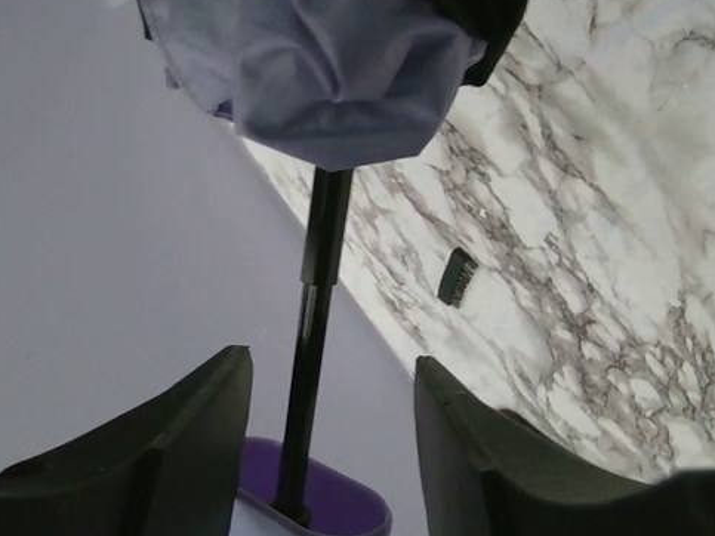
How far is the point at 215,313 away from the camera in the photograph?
665mm

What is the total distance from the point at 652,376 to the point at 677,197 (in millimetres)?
151

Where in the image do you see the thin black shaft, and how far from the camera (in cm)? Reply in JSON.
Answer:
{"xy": [317, 274], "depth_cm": 12.5}

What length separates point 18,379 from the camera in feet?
1.895

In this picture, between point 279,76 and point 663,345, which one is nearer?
point 279,76

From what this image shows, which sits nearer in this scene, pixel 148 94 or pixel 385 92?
pixel 385 92

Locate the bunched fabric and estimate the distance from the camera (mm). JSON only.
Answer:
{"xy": [321, 54], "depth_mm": 81}

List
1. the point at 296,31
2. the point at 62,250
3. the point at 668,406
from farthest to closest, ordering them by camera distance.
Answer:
the point at 62,250 → the point at 668,406 → the point at 296,31

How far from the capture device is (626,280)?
36.5 cm

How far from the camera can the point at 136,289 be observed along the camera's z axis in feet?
2.089

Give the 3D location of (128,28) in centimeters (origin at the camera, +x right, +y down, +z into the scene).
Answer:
(-26.8, -27.9, 68.4)

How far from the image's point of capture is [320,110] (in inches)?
3.47

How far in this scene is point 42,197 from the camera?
0.617m

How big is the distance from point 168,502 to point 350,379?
25.24 inches

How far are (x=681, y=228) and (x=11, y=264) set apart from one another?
0.603 metres

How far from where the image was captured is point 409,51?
89mm

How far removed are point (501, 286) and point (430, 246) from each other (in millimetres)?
77

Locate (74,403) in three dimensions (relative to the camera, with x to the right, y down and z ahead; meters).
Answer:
(-0.295, 0.141, 0.593)

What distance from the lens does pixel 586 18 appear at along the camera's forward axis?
286 millimetres
